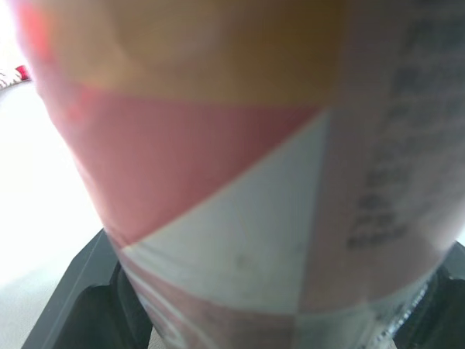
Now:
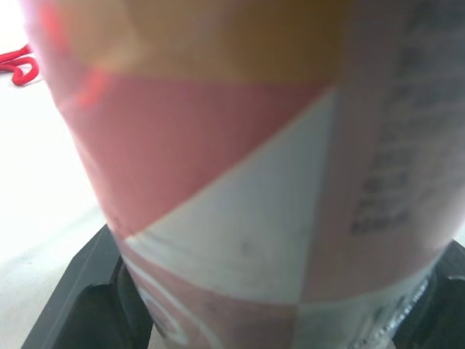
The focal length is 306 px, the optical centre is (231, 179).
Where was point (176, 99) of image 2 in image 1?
[172, 114]
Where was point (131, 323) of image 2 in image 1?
on the gripper
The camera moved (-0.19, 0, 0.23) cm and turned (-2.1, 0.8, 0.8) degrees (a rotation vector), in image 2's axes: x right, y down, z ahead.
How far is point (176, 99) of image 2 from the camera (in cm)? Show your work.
Match in image 1: (172, 114)
Lens distortion: small
With the camera's turn undone = (172, 114) rotated by (2.1, -0.8, -0.8) degrees = (166, 103)
Disparity in x = 166 − 176 = -10 px
Pixels from centre = 166 − 231 = -65 px
Depth = (focal length × move right − pixels from centre × move ahead) / disparity = (306 × (-0.19) − (-65) × 0.23) / (-10) = (-58.14 − (-14.95)) / (-10) = -43.19 / (-10) = 4.3 cm
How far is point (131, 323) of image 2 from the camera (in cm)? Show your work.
Match in image 1: it moves with the camera, so can't triangulate
Depth by eye ≈ 6.7 cm
